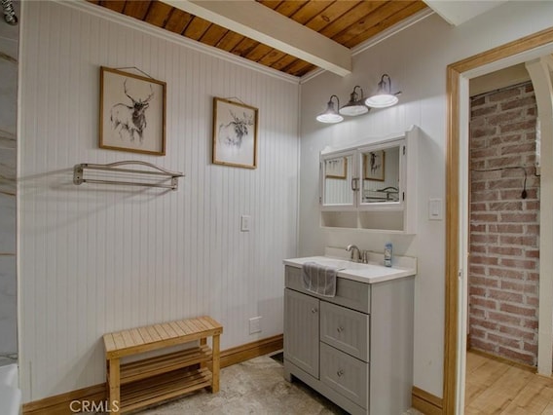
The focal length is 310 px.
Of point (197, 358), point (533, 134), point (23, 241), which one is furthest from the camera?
point (533, 134)

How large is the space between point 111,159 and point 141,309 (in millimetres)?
1040

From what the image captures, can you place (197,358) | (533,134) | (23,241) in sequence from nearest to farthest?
(23,241)
(197,358)
(533,134)

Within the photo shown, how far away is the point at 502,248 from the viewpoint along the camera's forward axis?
8.69 ft

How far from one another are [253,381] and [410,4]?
2.76 m

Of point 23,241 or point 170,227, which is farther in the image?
point 170,227

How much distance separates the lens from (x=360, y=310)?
176cm

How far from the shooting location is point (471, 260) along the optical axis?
2.86 meters

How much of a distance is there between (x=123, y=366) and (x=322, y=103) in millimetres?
2512

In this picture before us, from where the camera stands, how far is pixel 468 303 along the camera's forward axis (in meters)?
2.85

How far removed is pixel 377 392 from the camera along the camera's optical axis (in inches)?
68.7

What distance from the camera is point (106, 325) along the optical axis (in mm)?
1982

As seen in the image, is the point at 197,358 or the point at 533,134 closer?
the point at 197,358

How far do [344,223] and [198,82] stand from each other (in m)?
1.61

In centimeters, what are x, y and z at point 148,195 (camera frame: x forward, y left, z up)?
(214, 90, 9)

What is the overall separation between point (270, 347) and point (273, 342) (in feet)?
0.16

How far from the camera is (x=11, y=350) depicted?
1548 mm

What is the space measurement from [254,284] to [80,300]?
1.28 m

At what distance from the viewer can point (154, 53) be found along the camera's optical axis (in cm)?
215

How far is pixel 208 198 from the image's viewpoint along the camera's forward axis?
7.90ft

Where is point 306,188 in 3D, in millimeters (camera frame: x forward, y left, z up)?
(2867, -279, 178)

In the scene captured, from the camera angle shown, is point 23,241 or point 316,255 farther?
point 316,255

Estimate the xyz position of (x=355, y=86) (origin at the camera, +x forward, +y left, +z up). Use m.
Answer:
(2.41, -0.63, 0.96)
